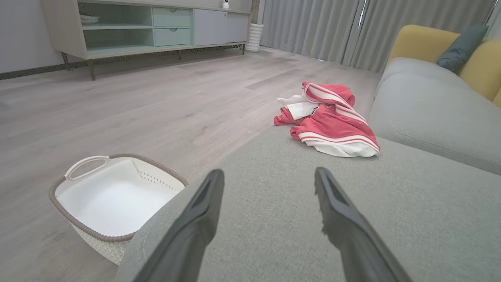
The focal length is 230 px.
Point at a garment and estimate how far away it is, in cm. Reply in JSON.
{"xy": [333, 130], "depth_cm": 42.3}
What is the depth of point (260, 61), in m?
2.88
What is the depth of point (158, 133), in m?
1.11
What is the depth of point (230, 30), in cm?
266.3
